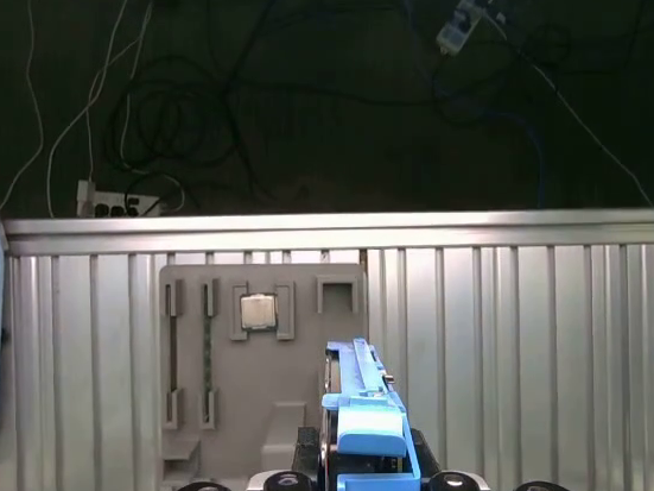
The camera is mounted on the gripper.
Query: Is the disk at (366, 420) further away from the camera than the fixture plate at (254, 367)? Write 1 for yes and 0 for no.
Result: 0
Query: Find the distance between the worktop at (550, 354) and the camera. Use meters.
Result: Looks like 0.481 m.
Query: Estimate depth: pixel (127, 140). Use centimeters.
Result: About 131.9 cm.
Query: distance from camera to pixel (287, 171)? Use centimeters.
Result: The camera is 131.2 cm from pixel (287, 171).
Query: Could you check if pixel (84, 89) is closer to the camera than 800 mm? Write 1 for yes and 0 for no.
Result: 0
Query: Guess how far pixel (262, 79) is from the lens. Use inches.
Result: About 51.9 in from the camera.
